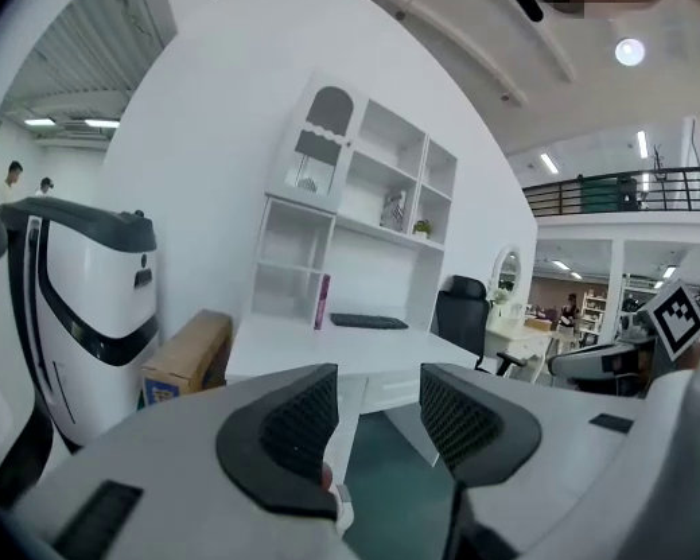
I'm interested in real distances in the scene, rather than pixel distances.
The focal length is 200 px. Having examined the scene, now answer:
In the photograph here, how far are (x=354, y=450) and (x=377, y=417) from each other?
37.8cm

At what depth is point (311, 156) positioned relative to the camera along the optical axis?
2.554 feet

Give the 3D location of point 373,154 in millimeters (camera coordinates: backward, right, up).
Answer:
(-1142, 133, 803)

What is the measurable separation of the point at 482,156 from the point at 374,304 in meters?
1.78

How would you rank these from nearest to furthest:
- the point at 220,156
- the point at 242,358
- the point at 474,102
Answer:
the point at 242,358 < the point at 220,156 < the point at 474,102

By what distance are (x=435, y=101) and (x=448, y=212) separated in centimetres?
110.2

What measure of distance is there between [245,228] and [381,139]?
100.4cm

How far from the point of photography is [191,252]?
959 mm

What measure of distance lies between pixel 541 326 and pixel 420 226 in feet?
6.28

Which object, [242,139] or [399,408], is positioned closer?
[242,139]

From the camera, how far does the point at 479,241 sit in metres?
1.59

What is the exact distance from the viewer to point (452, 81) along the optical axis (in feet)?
4.21

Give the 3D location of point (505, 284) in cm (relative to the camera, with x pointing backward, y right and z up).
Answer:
(-189.1, 174.6, -8.2)

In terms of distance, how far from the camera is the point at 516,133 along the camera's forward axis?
366.8cm

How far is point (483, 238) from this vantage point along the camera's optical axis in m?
1.61

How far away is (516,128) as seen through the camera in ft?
11.78

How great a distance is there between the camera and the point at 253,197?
1.01 metres

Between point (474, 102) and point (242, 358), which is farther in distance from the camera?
point (474, 102)

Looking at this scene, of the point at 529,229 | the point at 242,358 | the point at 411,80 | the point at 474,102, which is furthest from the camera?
the point at 474,102

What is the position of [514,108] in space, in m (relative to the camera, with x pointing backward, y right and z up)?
(-3.327, 4.446, 4.786)

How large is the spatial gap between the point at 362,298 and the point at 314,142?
0.92m

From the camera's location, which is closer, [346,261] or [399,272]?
[346,261]

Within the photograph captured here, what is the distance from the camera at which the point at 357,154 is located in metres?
0.87
